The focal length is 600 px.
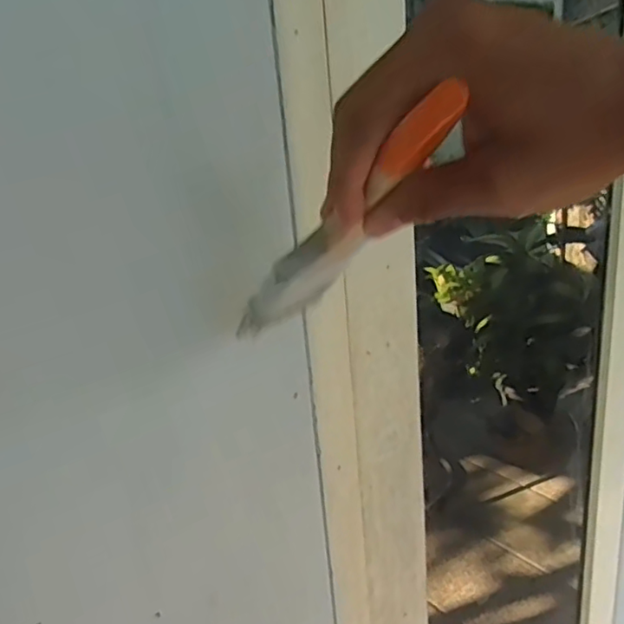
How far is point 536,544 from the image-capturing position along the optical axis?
2.485m

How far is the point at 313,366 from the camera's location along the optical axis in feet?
1.459

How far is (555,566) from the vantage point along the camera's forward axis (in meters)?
2.365

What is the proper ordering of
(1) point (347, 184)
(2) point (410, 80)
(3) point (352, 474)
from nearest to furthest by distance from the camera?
(2) point (410, 80)
(1) point (347, 184)
(3) point (352, 474)

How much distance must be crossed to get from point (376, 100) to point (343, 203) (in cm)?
4.2

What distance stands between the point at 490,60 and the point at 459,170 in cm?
4.0

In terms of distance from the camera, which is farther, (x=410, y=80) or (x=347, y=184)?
(x=347, y=184)

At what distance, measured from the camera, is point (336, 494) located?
0.490 meters

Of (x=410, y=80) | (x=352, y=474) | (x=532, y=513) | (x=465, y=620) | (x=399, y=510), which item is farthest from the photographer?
(x=532, y=513)

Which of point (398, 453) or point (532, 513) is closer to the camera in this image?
point (398, 453)

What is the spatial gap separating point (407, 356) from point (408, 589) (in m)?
0.247

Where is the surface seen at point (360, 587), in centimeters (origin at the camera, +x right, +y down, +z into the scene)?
(4.4, 24.7, 53.9)

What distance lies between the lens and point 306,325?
1.420ft

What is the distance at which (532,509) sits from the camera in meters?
2.639

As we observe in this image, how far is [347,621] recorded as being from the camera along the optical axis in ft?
1.753

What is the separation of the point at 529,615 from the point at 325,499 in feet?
6.737

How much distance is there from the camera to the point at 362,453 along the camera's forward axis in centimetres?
50.4

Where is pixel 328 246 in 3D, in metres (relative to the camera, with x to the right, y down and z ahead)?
(0.008, -0.030, 0.281)

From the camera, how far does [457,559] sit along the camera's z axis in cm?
251.9

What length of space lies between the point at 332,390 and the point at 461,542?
2389 millimetres

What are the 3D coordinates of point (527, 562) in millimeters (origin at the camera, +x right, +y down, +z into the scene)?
(857, 997, 2392)

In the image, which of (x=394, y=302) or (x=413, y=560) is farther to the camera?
(x=413, y=560)

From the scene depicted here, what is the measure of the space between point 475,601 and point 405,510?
195.7 centimetres
